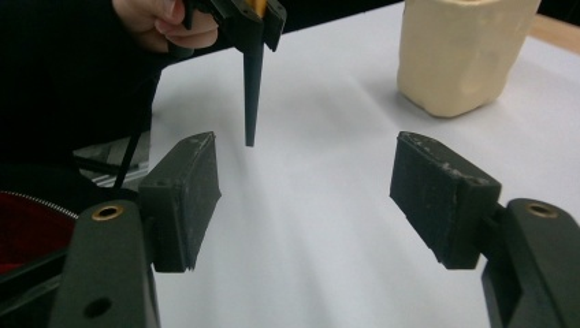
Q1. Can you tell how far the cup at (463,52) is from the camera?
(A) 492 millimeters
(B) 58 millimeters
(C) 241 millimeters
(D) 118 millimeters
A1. (C) 241 millimeters

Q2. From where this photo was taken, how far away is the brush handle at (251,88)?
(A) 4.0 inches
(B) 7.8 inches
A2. (B) 7.8 inches

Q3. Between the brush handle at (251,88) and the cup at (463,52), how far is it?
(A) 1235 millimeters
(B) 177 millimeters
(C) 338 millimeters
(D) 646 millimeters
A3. (B) 177 millimeters

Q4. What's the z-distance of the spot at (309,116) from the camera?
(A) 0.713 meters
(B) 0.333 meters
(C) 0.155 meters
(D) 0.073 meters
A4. (B) 0.333 meters

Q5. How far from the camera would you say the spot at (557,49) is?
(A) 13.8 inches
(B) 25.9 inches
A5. (A) 13.8 inches

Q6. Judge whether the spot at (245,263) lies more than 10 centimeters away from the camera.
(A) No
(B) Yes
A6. (B) Yes

